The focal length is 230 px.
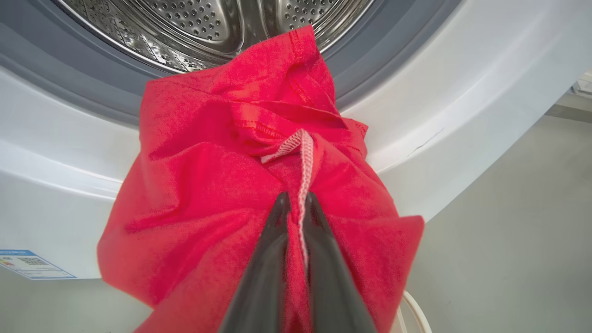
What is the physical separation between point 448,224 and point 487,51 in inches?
20.29

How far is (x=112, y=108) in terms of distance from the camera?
163mm

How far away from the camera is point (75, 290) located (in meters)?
0.348

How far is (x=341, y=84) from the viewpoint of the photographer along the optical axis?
173mm

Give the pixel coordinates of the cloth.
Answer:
[208,184]

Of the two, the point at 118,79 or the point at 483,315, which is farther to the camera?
the point at 483,315

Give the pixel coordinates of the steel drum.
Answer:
[208,28]

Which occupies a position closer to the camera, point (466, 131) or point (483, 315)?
point (466, 131)

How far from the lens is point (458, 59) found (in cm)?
16.7

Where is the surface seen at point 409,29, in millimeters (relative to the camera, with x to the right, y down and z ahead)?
(74, -87, 146)

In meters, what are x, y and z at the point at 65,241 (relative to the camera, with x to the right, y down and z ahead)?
(-0.273, 0.094, 0.255)

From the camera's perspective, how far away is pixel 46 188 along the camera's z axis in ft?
0.605

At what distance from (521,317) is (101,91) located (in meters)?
0.743

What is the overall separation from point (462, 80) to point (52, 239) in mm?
454

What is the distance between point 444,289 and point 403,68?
0.476 meters

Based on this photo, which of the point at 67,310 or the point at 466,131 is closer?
the point at 466,131

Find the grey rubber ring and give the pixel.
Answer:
(92, 78)

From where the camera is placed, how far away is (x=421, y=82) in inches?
7.09

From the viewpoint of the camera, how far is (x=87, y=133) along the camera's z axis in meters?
0.171

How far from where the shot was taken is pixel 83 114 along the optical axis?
158 mm
